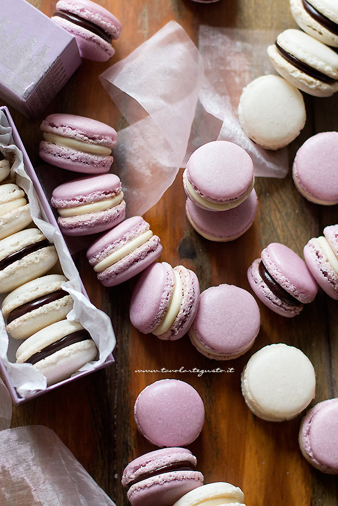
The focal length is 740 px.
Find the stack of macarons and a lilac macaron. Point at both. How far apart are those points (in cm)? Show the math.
Stack of macarons: at (220, 191), depth ≈ 43.3 cm
Lilac macaron: at (164, 301), depth ≈ 43.0 cm
Offset in the image plane ≈ 7.2 cm
Depth offset = 43.3 - 43.0 = 0.3 cm
Total distance = √(offset in the image plane² + depth offset²) = √(7.2² + 0.3²) = 7.2 cm
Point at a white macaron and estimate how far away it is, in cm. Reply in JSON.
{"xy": [58, 350], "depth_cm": 40.9}
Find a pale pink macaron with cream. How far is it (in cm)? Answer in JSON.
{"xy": [77, 143], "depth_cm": 43.1}
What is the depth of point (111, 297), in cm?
45.8
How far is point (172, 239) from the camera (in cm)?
46.7
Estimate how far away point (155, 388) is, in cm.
44.0
